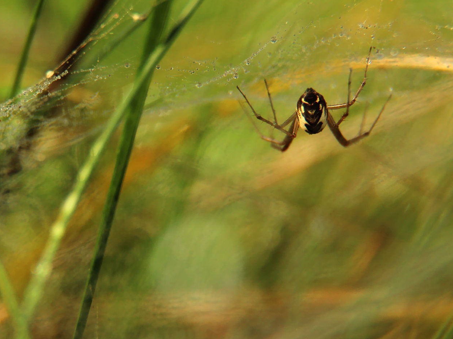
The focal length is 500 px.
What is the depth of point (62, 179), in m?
0.05
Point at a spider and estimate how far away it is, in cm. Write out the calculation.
Pixel: (315, 114)
Edge pixels: (256, 128), (391, 97)
Span in pixels = sqrt((391 - 256)**2 + (128 - 97)**2) = 139 px
Physical span ~ 1.4 cm
Depth = focal length * physical span / span in pixels = 500 * 1.4 / 139 = 5.0 cm
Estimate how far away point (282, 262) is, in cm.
5.4
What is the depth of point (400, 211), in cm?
5.4
